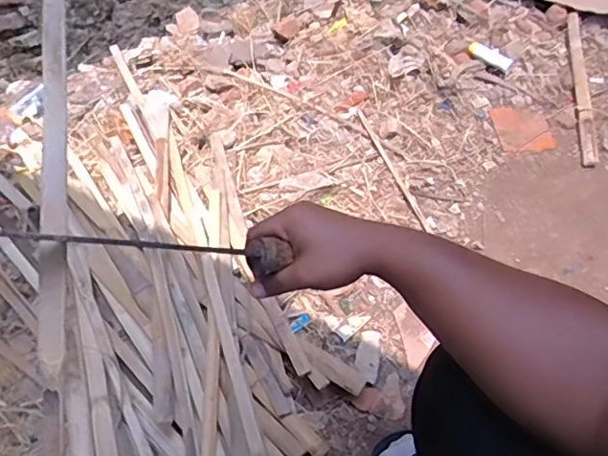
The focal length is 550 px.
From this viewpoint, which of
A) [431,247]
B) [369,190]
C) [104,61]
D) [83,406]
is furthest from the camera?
[104,61]

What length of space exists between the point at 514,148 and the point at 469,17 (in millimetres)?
477

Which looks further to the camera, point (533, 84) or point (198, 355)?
point (533, 84)

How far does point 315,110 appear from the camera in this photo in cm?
129.2

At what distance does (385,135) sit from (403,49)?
27.6 cm

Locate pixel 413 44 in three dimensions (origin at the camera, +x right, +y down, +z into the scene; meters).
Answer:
(0.279, -0.465, 1.385)

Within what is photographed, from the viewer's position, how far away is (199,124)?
1.289 metres

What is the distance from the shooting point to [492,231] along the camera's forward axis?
1095 mm

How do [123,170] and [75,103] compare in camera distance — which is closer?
[123,170]

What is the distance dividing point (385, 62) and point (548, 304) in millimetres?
1057

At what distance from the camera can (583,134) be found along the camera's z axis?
4.071ft

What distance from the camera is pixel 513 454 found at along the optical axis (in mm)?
437

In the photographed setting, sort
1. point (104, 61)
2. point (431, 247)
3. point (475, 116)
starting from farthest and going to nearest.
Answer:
point (104, 61), point (475, 116), point (431, 247)

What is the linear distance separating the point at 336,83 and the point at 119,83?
21.49 inches

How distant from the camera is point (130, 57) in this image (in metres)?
1.480

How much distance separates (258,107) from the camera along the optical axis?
1.308 meters

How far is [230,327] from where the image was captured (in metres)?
0.922

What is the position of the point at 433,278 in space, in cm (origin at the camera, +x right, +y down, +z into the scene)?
(10.7, 4.1, 44.4)

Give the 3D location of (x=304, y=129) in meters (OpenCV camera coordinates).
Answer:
(0.004, -0.222, 1.246)

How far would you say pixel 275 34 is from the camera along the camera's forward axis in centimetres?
151.9

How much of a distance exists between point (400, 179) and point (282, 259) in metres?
0.733

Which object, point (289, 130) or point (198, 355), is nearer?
point (198, 355)

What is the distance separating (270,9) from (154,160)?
67.4cm
